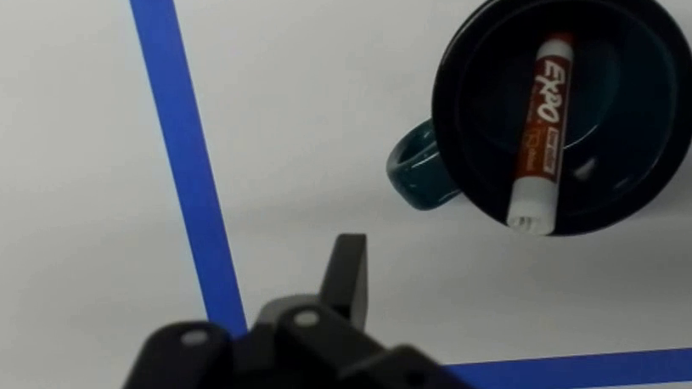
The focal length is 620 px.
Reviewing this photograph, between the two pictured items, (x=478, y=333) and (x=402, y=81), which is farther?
(x=478, y=333)

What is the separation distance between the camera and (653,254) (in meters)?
0.341

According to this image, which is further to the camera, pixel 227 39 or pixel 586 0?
pixel 227 39

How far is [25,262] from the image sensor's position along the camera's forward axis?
40.7 cm

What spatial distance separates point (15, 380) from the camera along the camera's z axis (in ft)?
1.447

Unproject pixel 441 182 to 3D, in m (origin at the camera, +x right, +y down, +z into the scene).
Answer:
(0.040, -0.005, 0.257)

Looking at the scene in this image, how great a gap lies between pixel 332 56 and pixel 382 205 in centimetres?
8.8

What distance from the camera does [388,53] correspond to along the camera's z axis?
32.6 centimetres

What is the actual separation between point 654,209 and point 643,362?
10.1cm

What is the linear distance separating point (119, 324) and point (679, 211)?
1.133ft

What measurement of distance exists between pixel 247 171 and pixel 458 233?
0.126 m

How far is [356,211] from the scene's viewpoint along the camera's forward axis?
36.1cm

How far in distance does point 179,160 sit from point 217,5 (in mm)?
91

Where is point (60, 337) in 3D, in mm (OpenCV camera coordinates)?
(-181, 92, 423)

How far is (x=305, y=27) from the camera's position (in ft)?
1.078

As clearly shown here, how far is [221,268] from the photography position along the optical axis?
1.271 feet

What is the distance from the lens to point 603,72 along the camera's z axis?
0.293 meters

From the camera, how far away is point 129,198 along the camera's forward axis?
14.98 inches

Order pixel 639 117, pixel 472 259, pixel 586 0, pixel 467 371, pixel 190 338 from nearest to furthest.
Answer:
pixel 190 338 < pixel 586 0 < pixel 639 117 < pixel 472 259 < pixel 467 371

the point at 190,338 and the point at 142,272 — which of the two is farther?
the point at 142,272

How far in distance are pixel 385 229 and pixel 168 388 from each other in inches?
10.54

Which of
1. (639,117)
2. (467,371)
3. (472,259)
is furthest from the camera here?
(467,371)

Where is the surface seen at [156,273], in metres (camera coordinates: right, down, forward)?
(-0.114, 0.048, 0.395)
